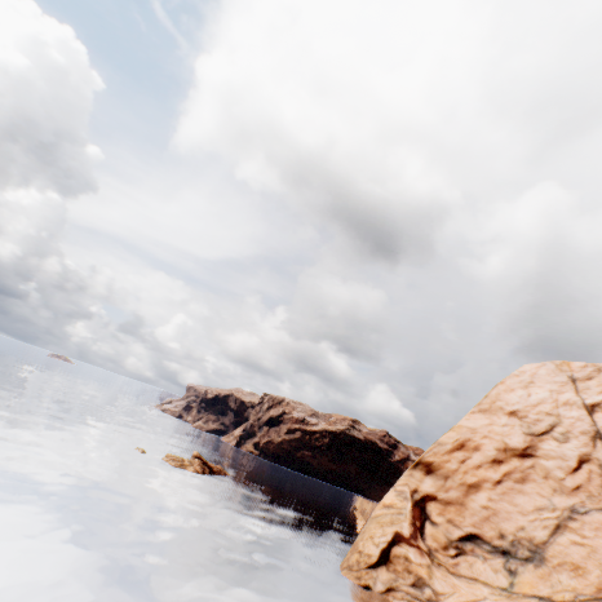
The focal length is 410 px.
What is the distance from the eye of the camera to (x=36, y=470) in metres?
32.6

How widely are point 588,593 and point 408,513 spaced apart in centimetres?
1429

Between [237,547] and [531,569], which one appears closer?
[237,547]

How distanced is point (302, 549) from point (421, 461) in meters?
16.4

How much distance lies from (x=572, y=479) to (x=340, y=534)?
2481 centimetres

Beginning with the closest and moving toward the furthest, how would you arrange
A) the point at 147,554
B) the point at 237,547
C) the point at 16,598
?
the point at 16,598, the point at 147,554, the point at 237,547

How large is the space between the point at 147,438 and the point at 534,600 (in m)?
57.9

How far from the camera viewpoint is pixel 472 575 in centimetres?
3408

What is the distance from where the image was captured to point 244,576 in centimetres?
2522

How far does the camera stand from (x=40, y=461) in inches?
1398

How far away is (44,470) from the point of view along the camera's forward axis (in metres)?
33.3

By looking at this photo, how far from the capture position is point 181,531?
2971cm

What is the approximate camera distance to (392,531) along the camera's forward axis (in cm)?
3438

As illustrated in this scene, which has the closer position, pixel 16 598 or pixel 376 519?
pixel 16 598

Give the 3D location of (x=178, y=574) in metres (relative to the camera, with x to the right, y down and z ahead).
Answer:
(-7.04, 15.92, 22.62)

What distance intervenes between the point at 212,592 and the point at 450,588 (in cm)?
2063

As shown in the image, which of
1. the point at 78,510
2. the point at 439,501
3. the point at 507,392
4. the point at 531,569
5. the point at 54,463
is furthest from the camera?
the point at 507,392

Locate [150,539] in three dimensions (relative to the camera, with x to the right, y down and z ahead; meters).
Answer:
(-10.03, 16.07, 26.36)

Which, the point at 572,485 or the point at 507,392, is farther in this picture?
the point at 507,392

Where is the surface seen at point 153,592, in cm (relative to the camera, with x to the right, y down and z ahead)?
(-747, 1484, 1972)

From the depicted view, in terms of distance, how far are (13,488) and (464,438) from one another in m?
41.4

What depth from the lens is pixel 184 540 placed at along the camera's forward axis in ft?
92.2

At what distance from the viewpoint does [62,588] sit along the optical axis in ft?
58.0
